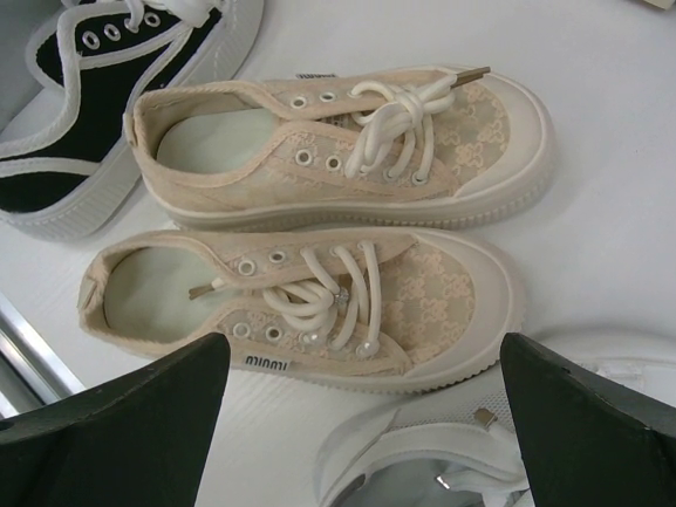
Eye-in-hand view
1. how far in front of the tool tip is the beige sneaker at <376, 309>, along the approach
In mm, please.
58
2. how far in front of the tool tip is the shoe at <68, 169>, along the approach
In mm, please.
140
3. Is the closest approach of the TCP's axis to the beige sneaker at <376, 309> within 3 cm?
No.
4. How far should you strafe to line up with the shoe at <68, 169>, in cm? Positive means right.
-17.3
